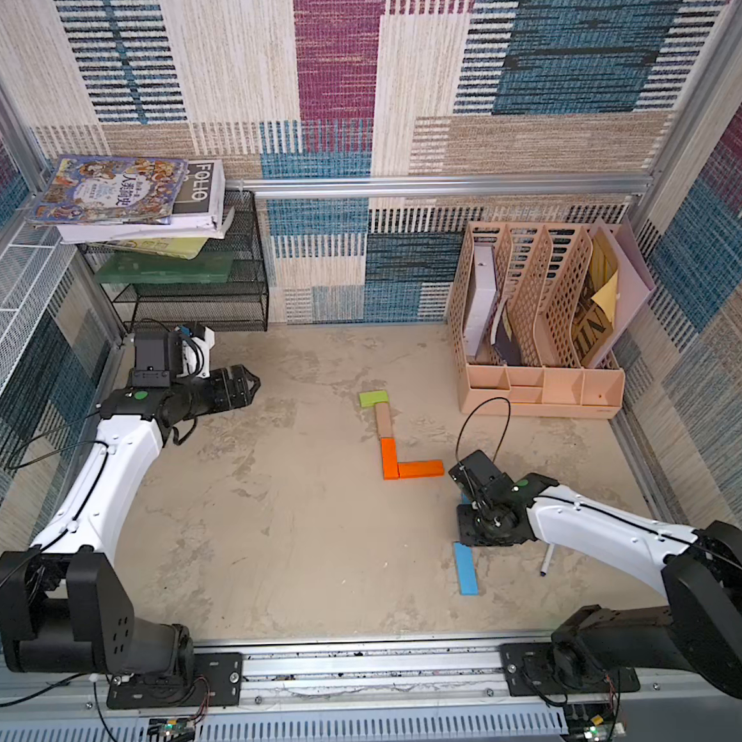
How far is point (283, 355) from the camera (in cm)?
118.2
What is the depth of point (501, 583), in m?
0.844
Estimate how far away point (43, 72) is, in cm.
80.2
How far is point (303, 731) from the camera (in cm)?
71.2
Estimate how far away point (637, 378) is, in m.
1.057
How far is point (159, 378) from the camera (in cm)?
64.1
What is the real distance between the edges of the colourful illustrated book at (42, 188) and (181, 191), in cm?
23.7
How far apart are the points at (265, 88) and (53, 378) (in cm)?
69.6
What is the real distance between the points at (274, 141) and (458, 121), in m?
0.338
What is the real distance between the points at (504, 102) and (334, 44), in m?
0.315
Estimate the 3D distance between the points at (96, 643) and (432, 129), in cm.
91.3
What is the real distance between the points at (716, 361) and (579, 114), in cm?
49.9
